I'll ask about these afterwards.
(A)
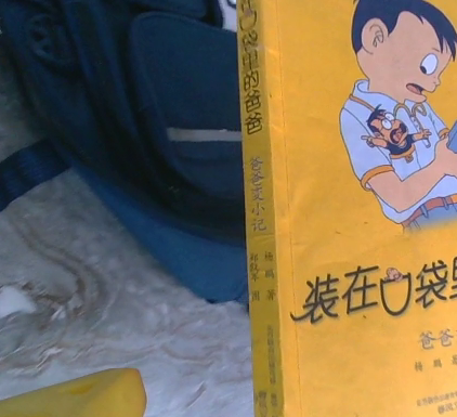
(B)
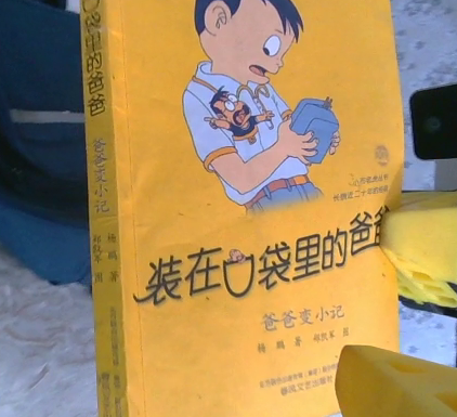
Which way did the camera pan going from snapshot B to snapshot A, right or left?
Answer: Left
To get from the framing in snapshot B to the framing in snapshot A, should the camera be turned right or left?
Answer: Left
